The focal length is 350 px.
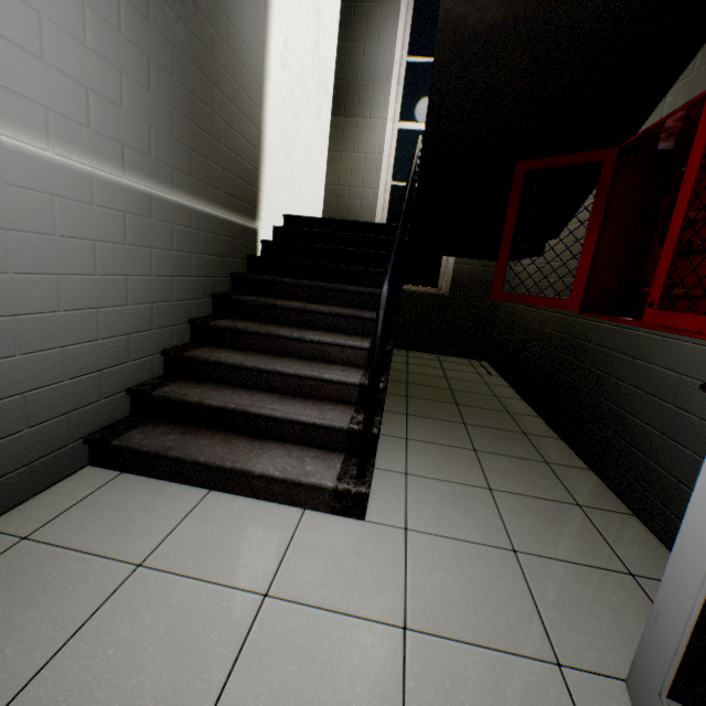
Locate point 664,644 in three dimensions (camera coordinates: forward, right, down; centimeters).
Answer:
(94, 83, 78)

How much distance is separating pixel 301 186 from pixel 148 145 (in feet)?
9.42

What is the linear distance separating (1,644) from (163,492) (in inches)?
29.5

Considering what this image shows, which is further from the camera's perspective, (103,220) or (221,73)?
(221,73)

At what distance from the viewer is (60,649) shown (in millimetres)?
1030

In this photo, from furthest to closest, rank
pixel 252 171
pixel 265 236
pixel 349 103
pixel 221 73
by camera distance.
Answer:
1. pixel 349 103
2. pixel 265 236
3. pixel 252 171
4. pixel 221 73

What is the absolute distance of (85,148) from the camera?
1.63 meters

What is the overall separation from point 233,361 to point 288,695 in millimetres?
1693

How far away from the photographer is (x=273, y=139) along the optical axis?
358 centimetres

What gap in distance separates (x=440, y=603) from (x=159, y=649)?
94 cm

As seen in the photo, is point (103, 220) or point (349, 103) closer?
point (103, 220)

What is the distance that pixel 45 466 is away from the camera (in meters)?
1.66

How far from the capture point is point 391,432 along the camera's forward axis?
107 inches

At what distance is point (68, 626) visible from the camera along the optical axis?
1.09 meters

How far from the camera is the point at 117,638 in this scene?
1.08 meters

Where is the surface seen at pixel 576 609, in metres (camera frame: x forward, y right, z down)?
(1.36, 0.86, 0.99)

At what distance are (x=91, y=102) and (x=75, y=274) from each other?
31.1 inches

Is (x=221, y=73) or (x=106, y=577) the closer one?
(x=106, y=577)

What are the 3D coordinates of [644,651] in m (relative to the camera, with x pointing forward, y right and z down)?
(1.02, 0.85, 0.87)

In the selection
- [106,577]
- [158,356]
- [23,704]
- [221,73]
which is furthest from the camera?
[221,73]

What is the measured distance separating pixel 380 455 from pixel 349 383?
1.86 ft

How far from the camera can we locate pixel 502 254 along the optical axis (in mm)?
2691

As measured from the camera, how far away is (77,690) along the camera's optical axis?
0.94 metres
